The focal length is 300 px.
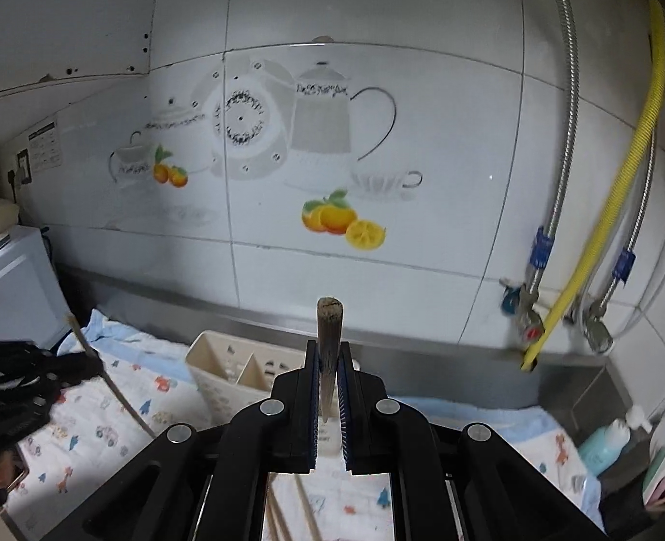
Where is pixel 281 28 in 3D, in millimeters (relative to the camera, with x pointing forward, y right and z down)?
(241, -53, -263)

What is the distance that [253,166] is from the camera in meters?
0.33

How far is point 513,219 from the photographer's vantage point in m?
0.30

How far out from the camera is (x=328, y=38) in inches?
9.51

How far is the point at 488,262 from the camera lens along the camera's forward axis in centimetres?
32.9

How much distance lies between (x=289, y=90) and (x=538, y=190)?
29.8 cm

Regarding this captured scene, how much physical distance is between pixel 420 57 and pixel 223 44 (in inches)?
8.67

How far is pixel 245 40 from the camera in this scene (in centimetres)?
25.2

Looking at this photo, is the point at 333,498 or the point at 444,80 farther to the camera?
the point at 333,498

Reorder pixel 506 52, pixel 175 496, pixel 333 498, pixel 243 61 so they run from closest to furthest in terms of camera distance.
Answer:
pixel 175 496 < pixel 506 52 < pixel 243 61 < pixel 333 498

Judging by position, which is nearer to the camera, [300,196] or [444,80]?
[444,80]

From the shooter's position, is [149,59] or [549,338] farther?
[549,338]

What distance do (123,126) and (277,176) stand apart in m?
0.27

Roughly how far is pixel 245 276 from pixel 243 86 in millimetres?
255

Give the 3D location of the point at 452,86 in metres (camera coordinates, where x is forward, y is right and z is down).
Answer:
(0.244, 0.124, -0.187)

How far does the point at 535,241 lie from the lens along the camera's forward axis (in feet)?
0.92

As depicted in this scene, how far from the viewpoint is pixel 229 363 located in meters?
0.36

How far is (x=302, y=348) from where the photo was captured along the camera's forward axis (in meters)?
0.42

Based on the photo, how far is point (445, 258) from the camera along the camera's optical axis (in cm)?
33.9

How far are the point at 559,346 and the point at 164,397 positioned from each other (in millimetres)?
639

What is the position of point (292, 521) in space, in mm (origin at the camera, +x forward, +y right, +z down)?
(260, -46, 299)

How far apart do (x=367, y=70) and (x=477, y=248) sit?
234mm

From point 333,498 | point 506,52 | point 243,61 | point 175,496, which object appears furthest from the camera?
point 333,498
